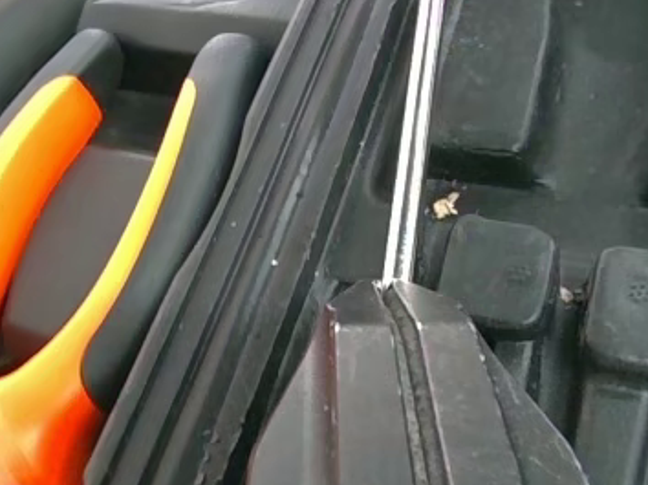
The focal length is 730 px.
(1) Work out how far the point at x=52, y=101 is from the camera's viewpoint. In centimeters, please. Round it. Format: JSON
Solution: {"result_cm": 15}
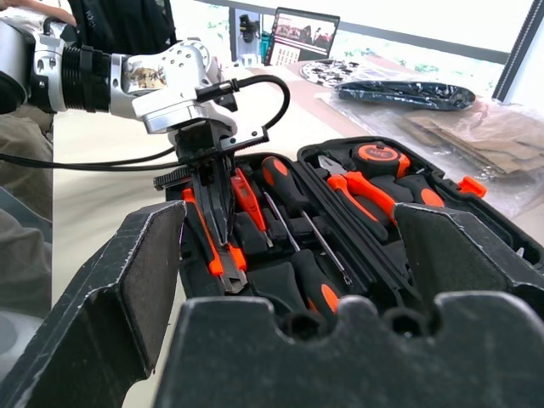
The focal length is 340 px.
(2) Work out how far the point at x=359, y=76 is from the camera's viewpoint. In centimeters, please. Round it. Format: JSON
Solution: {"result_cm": 61}
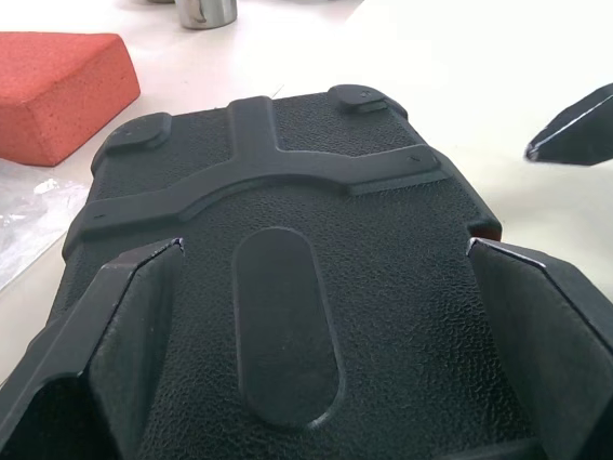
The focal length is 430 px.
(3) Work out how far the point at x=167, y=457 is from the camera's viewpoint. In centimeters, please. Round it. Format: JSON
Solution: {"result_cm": 9}
